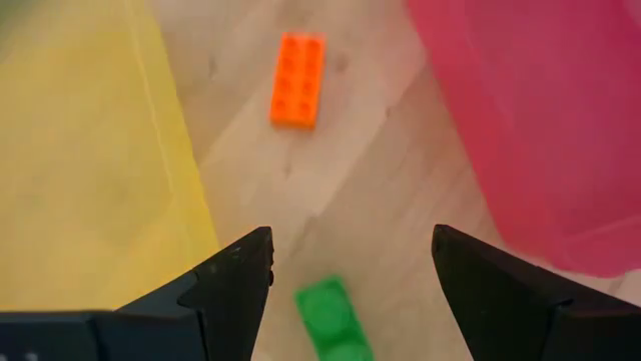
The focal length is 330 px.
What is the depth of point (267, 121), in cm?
23.8
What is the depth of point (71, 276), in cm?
21.9
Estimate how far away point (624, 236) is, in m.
0.216
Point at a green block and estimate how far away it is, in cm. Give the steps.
Position in the image: (336, 320)
Edge pixels: (309, 336), (355, 316)
Apparent span = sqrt((355 - 309)^2 + (336 - 316)^2) = 50 px
True span ≈ 2.9 cm
Depth = focal length * true span / apparent span = 330 * 2.9 / 50 = 19.1 cm
